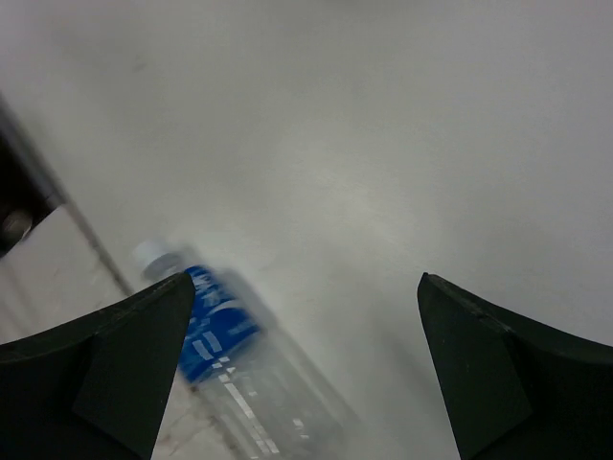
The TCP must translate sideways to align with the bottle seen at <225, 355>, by 60 millimeters left.
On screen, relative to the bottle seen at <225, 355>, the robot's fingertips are higher.
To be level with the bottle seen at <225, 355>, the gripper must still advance 34 millimeters.
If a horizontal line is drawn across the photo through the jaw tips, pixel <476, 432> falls below it.
